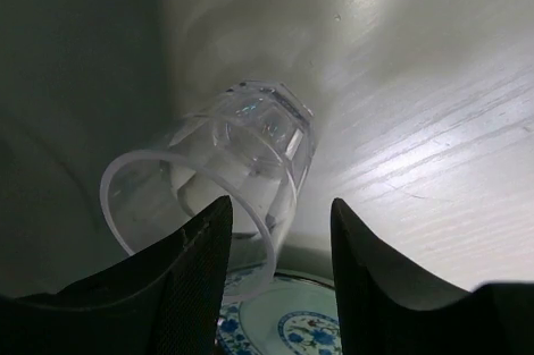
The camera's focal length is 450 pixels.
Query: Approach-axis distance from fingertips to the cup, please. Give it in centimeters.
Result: Around 2.2 cm to go.
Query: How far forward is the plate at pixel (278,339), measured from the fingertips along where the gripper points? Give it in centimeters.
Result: About 0.8 cm along the axis.
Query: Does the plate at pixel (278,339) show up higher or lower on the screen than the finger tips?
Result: In the image, the plate at pixel (278,339) appears lower than the finger tips.
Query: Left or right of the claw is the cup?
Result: Left.
